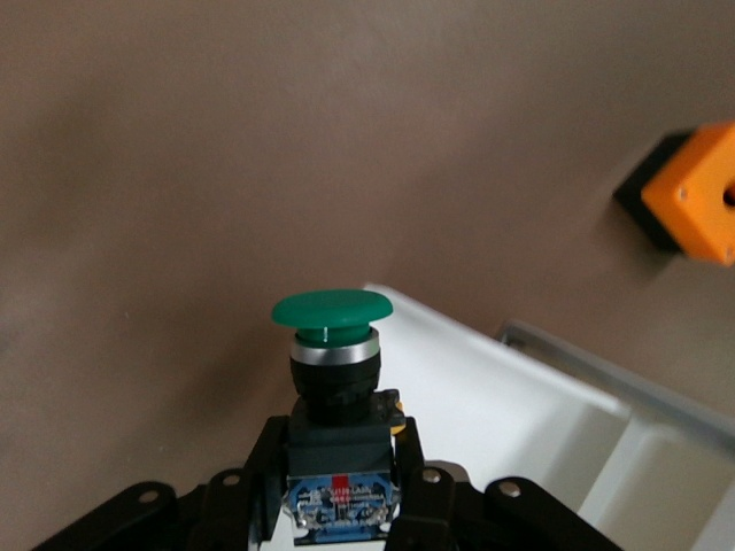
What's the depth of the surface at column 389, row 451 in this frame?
Somewhere near 13.8 cm.
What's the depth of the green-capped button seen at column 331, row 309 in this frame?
Somewhere near 14.1 cm.
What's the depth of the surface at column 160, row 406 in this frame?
Somewhere near 33.3 cm.
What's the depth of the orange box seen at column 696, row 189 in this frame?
Somewhere near 31.4 cm.
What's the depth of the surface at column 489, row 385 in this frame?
Somewhere near 31.1 cm.
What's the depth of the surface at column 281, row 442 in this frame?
Somewhere near 14.4 cm.
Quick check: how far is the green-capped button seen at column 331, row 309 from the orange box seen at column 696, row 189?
Looks like 30.9 cm.
